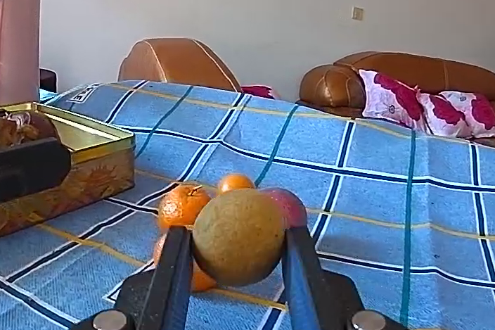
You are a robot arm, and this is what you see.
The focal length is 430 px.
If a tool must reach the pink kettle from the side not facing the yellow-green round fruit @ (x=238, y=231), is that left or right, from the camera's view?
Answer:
left
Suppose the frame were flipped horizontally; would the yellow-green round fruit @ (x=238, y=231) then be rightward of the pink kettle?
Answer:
no
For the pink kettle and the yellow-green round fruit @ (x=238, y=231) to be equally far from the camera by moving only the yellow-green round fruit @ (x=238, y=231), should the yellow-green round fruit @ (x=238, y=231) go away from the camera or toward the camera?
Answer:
away from the camera
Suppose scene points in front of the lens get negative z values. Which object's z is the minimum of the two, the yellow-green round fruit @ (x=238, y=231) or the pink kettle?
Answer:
the pink kettle
